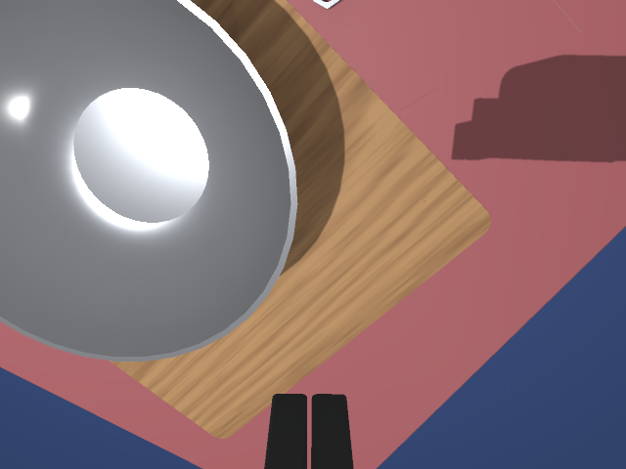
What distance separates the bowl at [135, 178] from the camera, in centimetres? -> roughly 27.1 centimeters
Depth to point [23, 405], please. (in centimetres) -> roughly 148.5 centimeters
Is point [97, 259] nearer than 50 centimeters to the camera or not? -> yes
